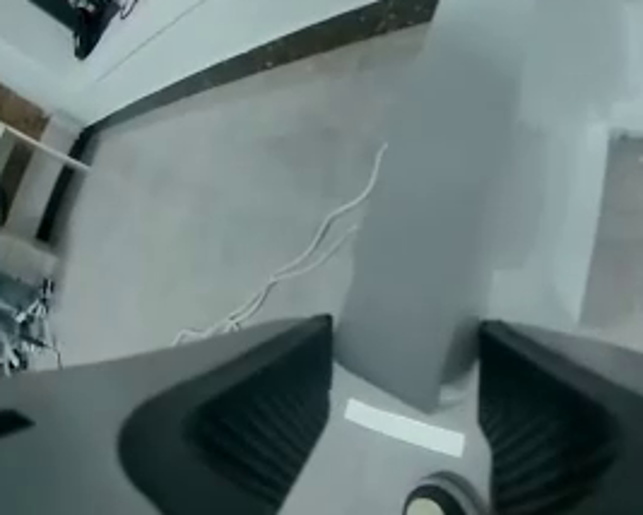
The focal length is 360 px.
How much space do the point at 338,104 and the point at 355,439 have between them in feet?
2.08

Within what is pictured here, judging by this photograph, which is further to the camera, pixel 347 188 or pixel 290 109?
pixel 290 109

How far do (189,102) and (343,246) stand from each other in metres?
1.09

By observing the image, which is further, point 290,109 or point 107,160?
point 107,160

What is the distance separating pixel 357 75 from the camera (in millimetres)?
722

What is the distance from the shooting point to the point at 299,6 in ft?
2.24

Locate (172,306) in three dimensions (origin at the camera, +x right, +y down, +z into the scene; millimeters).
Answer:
(-393, 140, 993)

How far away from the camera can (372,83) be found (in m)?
0.69

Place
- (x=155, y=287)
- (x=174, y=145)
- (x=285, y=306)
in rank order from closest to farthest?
(x=285, y=306) < (x=155, y=287) < (x=174, y=145)

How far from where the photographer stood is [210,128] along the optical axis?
3.742 ft

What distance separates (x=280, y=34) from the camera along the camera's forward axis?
31.93 inches

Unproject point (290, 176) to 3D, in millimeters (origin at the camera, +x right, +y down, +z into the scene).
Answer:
(-72, -172, 789)

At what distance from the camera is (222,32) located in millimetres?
869

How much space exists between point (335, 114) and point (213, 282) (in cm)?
48.6

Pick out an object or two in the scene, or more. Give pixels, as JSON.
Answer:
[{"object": "door", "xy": [461, 152]}]

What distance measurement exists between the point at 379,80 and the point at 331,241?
1.130 feet

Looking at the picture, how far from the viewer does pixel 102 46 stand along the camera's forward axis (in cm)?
122.9

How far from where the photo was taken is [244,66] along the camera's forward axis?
1.02 metres
